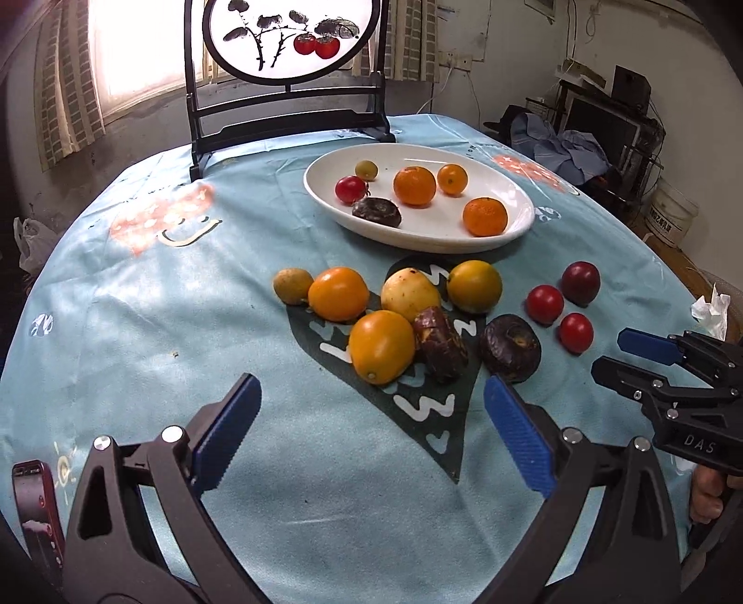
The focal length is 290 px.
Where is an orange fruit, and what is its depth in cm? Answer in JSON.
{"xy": [339, 292], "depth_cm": 17.8}
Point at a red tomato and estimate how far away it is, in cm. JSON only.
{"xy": [576, 330], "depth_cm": 16.7}
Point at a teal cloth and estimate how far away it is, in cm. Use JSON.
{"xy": [331, 506], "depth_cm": 10.9}
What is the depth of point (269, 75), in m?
0.359
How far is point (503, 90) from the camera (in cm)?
105.9
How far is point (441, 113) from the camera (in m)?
1.080
